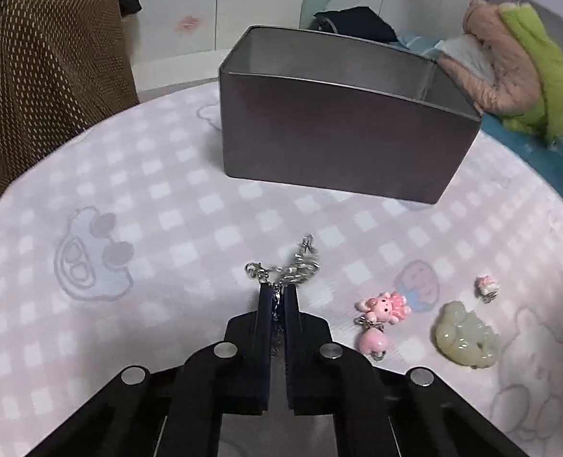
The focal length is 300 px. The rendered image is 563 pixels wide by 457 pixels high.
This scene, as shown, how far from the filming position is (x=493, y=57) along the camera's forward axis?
829 mm

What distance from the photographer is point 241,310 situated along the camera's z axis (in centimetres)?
12.7

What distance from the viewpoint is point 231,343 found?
0.084 m

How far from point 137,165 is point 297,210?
110 millimetres

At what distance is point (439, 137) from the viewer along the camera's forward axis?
0.444ft

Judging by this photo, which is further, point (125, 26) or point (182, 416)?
point (125, 26)

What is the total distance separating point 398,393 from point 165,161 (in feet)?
0.585

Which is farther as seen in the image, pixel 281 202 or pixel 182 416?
pixel 281 202

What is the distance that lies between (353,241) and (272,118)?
0.076 meters

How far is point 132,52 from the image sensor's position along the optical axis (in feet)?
3.045

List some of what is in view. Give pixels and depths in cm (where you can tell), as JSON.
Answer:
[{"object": "tiny pink-white charm", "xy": [487, 285], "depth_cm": 13.8}, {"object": "silver chain", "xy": [293, 270]}, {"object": "pink charm", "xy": [382, 308], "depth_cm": 12.6}, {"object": "grey metal box", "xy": [339, 141], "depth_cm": 14.7}, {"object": "checked tablecloth", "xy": [161, 217], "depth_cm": 15.3}, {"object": "pale green jade pendant", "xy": [465, 334], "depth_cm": 11.9}]

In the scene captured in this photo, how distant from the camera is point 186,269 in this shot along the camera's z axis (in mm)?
136

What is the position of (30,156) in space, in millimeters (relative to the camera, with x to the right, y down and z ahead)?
(-452, -126, 376)

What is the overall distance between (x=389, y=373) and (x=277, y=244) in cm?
9.0

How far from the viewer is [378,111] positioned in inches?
5.08

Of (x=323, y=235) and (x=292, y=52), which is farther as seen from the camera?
(x=292, y=52)

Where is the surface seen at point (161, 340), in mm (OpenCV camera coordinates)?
(-52, 49, 114)

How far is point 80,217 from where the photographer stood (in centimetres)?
14.7
